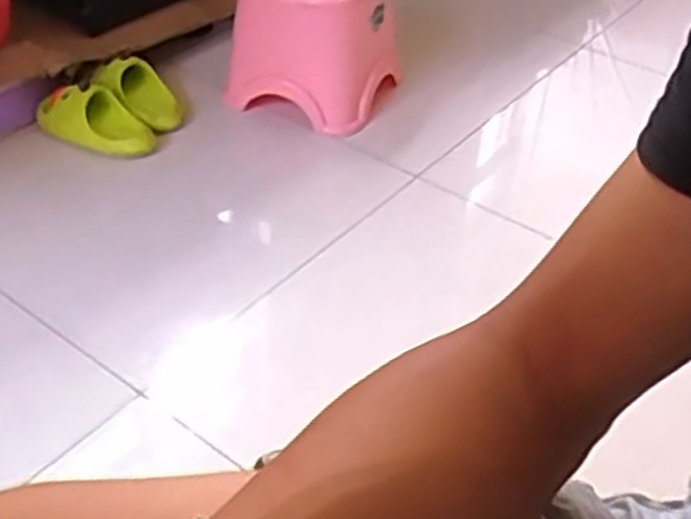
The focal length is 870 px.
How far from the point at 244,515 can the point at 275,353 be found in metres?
0.83

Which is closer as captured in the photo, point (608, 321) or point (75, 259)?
point (608, 321)

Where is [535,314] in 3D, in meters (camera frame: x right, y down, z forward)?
(0.080, 0.023, 0.367)

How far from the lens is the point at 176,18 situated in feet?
5.09

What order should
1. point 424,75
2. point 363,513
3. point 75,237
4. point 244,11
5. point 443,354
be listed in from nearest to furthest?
point 363,513
point 443,354
point 75,237
point 244,11
point 424,75

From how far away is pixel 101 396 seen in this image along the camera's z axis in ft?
3.43

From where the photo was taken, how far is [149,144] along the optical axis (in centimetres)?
139.1

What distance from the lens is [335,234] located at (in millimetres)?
1273

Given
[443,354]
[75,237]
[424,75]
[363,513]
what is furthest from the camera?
[424,75]

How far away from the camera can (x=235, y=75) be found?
143.6cm

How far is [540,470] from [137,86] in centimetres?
117.7

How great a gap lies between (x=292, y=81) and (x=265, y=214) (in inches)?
9.76

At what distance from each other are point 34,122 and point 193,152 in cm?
25.7

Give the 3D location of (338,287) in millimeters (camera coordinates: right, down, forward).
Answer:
(-11, 40, 1233)

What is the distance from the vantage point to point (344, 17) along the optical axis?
4.459ft

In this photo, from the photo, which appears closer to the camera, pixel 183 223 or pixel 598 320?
pixel 598 320

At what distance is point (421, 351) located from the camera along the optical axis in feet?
1.31

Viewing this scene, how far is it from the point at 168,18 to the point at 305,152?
0.37 m

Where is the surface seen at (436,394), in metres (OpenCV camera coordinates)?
(0.038, 0.056, 0.364)

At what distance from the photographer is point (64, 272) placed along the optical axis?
117.1cm

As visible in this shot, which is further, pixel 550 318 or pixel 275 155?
pixel 275 155

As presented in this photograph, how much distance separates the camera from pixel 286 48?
1.37 metres

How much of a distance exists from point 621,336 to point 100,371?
82.9cm
